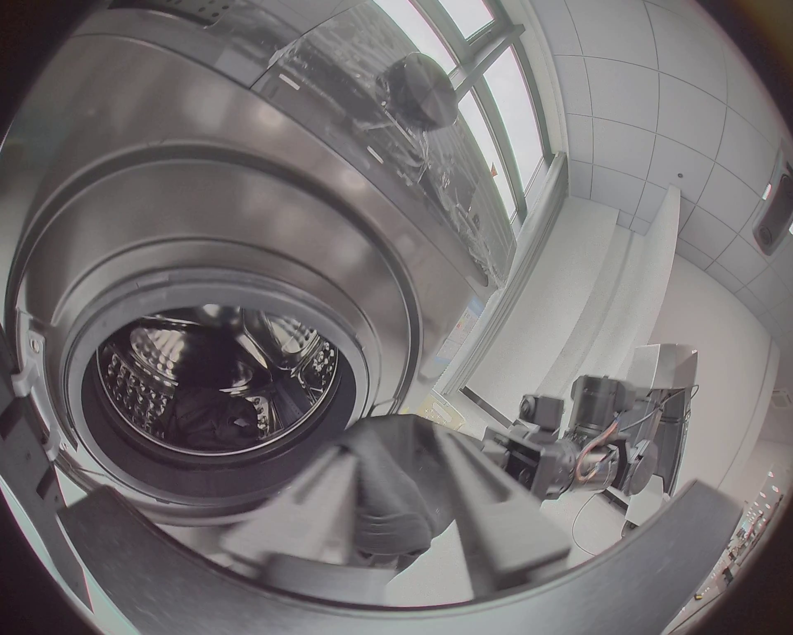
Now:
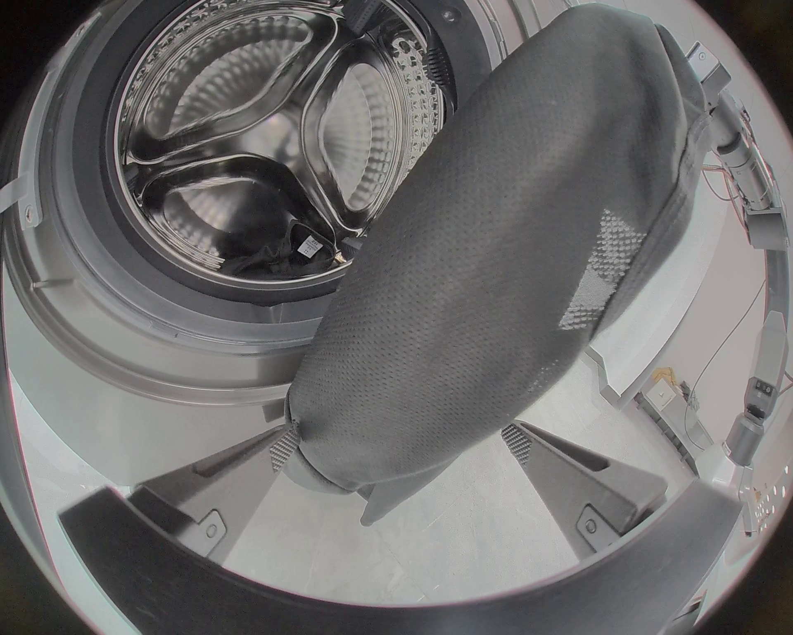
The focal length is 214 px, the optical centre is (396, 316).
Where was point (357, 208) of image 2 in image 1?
[291, 353]
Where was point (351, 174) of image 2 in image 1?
[286, 329]
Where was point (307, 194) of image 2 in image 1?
[247, 348]
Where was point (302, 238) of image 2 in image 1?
[237, 419]
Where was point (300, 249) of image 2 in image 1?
[236, 425]
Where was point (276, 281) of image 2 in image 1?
[219, 455]
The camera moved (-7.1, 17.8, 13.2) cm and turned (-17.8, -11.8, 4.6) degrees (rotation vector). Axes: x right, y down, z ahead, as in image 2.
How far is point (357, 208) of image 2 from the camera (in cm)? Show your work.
Same point in image 1: (291, 353)
Lens distortion: too large to triangulate
Depth ≈ 43.0 cm
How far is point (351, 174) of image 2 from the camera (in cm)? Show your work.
Same point in image 1: (286, 329)
Lens distortion: too large to triangulate
Depth ≈ 37.3 cm
